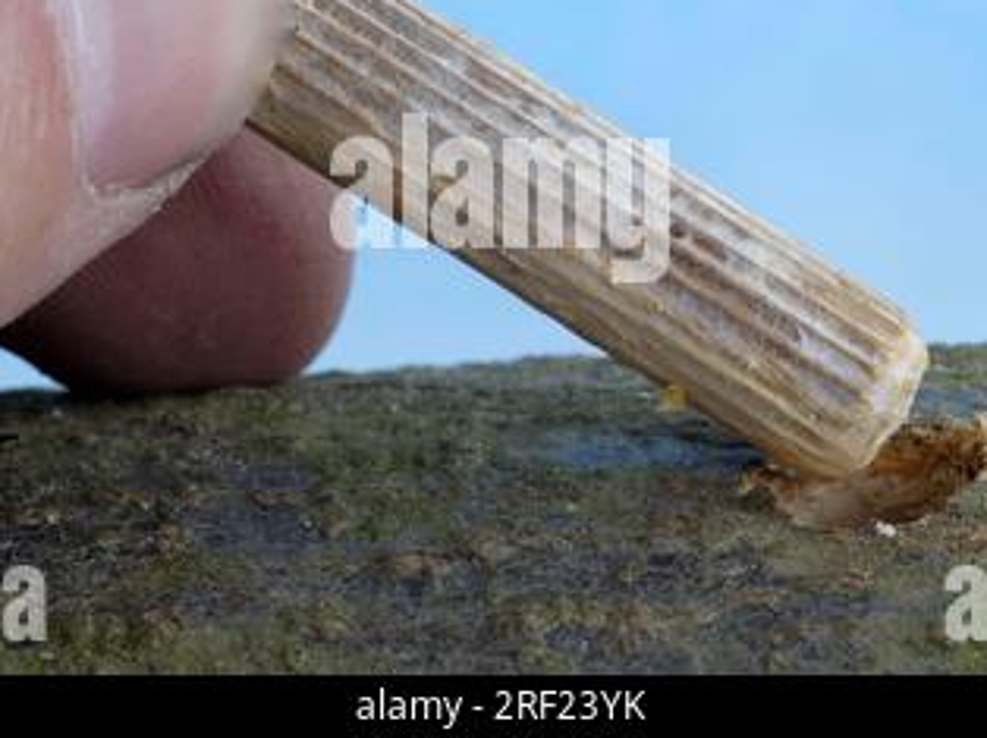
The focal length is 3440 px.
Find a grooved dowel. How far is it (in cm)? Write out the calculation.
Location: (579, 268)
Endpoints: (297, 29), (894, 425)
Span in pixels = √((894 - 297)² + (425 - 29)²) = 716 px
Physical span ≈ 2.9 cm
Distance = focal length · physical span / span in pixels = 3440 · 2.9 / 716 = 13.9 cm
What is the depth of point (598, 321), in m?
0.14
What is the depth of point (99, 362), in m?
0.17
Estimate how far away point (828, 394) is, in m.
0.14
